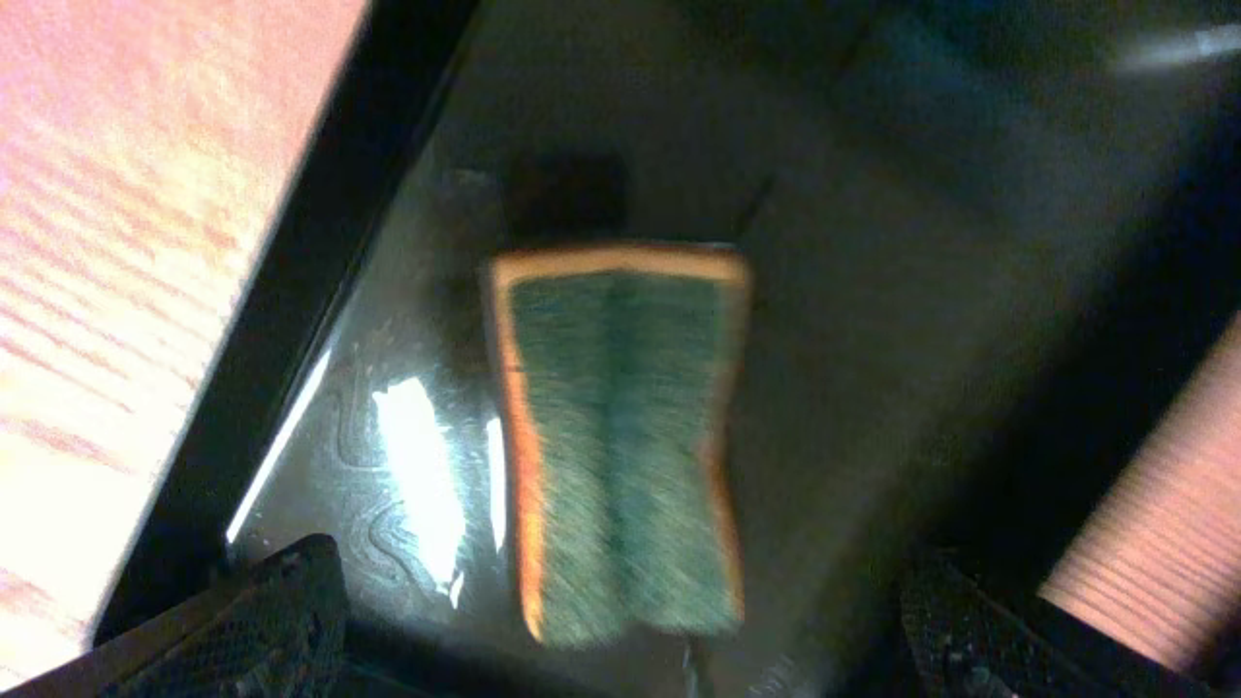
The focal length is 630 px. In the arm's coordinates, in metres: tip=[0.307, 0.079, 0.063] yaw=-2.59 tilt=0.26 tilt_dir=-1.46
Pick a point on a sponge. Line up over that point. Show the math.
Sponge: at (621, 446)
Spot straight below the gripper: (597, 458)
Error right in the image ≈ 0.005 m
Error up in the image ≈ 0.003 m
Image right, in the arm's axes = (cos(yaw), sin(yaw)) = (cos(-2.59), sin(-2.59)) = (-0.852, -0.524)
Image up, in the arm's axes = (-sin(yaw), cos(yaw)) = (0.524, -0.852)
Move = error right * image right + error up * image up = 0.005 * (-0.852, -0.524) + 0.003 * (0.524, -0.852) = (-0.003, -0.005) m
New position = tip + move = (0.307, 0.079) + (-0.003, -0.005) = (0.304, 0.074) m
Distance to move = sqrt((-0.003)^2 + (-0.005)^2) = 0.006 m
Lined up before moving (within 0.02 m)? 0.006 < 0.02, so yes
